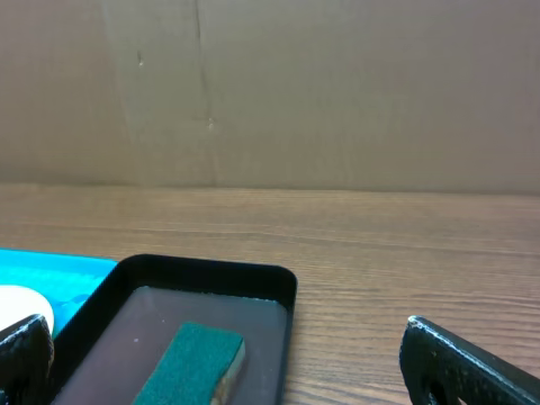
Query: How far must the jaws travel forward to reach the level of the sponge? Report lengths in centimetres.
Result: 11.4 centimeters
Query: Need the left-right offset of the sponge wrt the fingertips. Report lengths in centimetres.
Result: Left: 2.5 centimeters
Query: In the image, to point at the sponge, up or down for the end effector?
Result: Down
